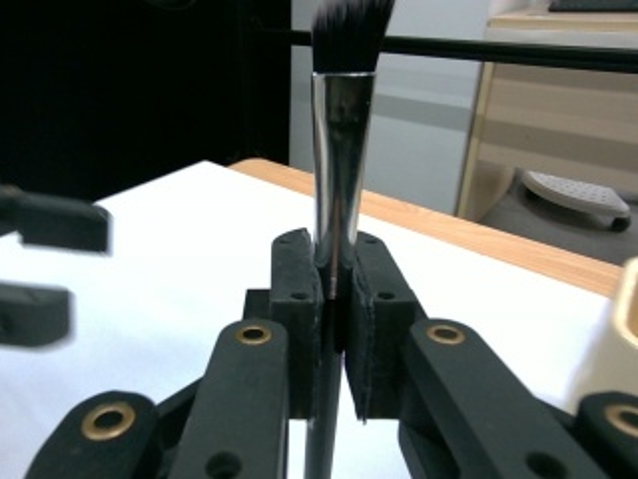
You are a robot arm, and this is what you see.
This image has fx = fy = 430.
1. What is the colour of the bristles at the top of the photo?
Black
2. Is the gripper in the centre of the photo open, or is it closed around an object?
Closed around an object
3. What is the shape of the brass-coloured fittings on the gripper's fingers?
Round, like rings
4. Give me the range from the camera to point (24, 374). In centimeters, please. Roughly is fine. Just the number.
28
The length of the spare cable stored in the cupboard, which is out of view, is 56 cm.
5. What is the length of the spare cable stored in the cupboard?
56 cm
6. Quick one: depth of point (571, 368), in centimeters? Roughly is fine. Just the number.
30
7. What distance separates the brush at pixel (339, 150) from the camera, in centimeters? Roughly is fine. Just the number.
8
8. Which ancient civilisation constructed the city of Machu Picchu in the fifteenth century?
Machu Picchu was constructed by the Inca civilisation.
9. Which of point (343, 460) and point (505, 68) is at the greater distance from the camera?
point (505, 68)
